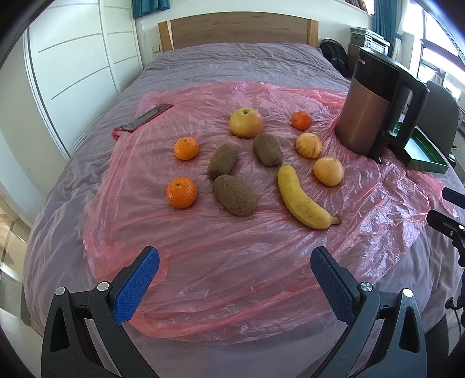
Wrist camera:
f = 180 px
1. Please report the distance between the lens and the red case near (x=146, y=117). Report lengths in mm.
About 454 mm.
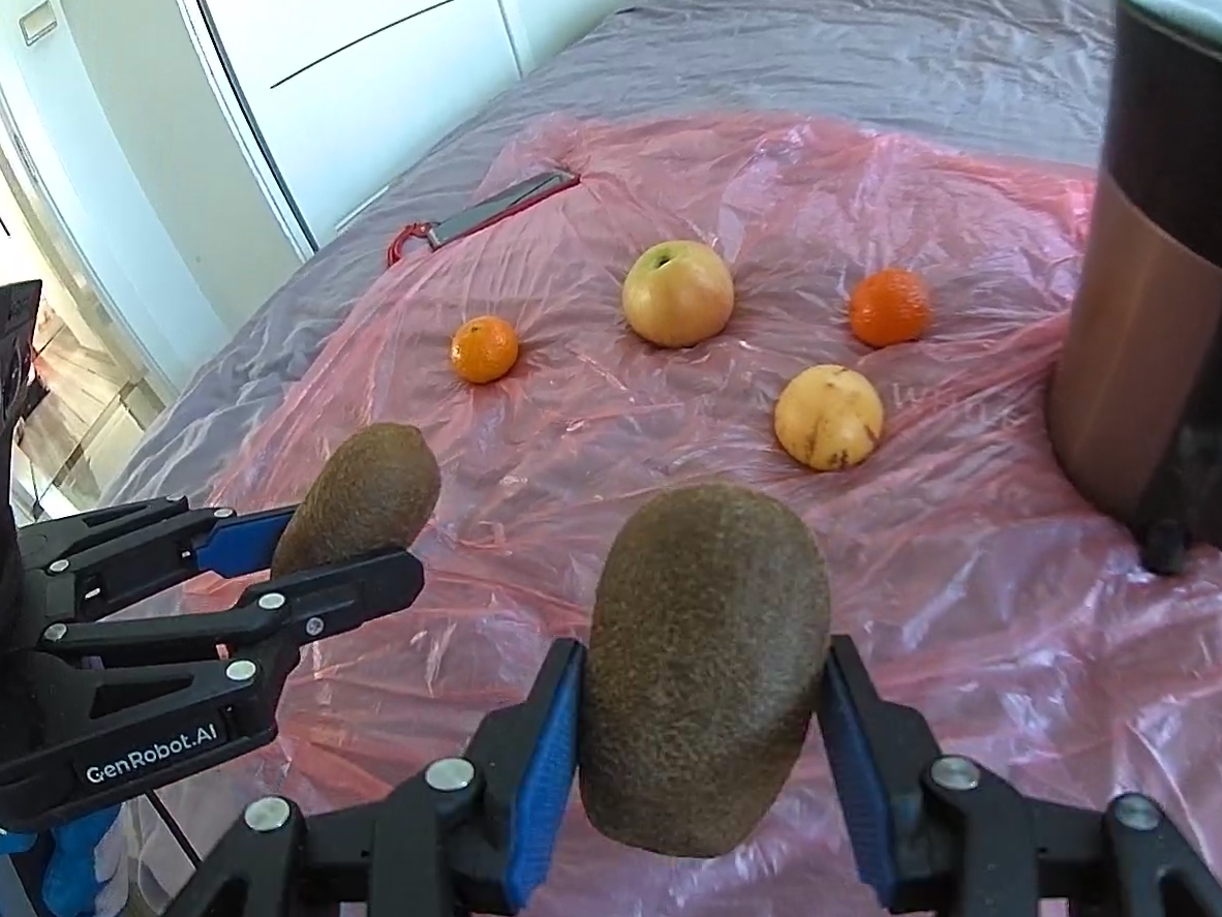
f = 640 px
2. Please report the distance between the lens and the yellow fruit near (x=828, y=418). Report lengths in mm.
About 293 mm.
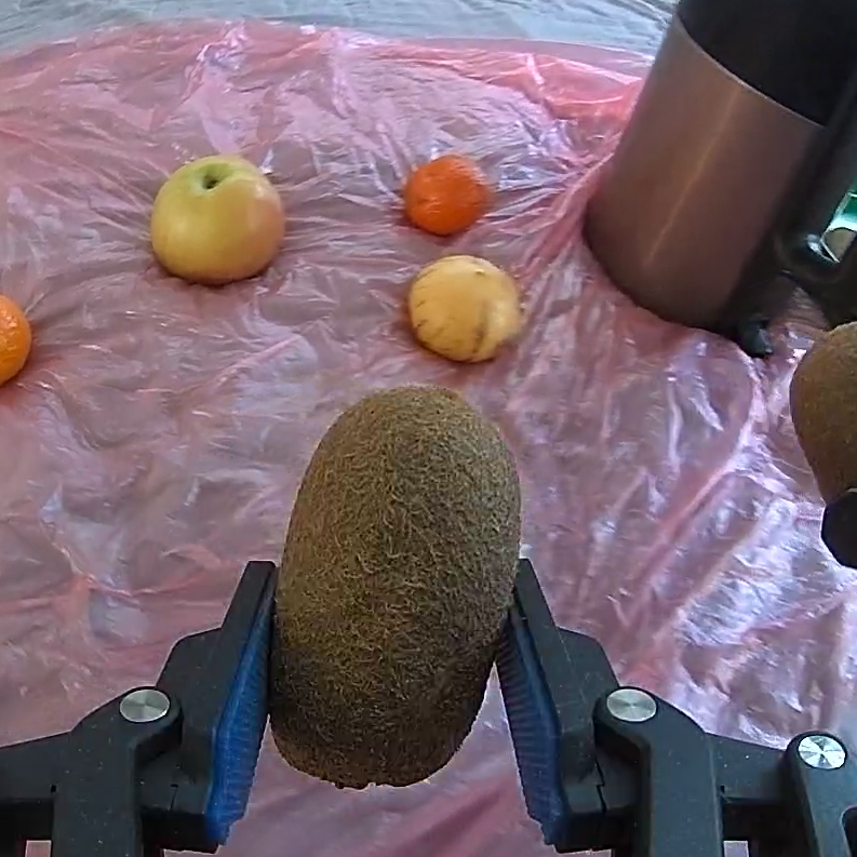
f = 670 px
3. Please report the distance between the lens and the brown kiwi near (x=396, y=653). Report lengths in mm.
About 92 mm.
